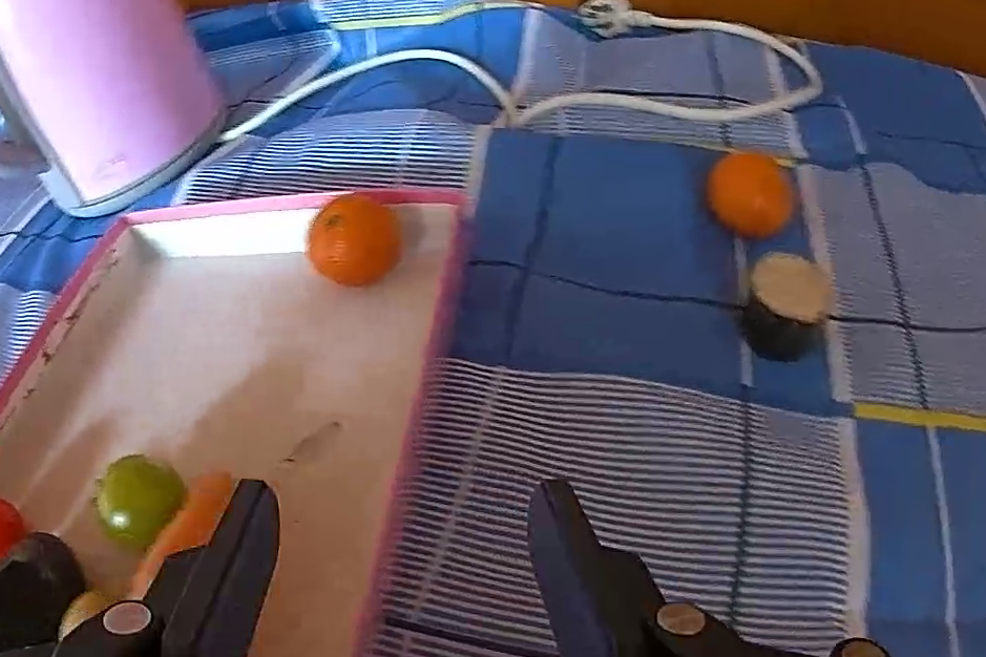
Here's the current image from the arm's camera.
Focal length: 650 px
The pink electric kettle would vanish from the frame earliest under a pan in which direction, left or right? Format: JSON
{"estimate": "right"}

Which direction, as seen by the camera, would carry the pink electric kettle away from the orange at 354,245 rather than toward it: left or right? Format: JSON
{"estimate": "left"}

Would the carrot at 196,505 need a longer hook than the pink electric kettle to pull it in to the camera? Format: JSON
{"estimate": "no"}

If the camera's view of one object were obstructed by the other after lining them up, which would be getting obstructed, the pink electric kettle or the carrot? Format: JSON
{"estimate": "the pink electric kettle"}

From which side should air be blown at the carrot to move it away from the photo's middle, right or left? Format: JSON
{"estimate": "right"}

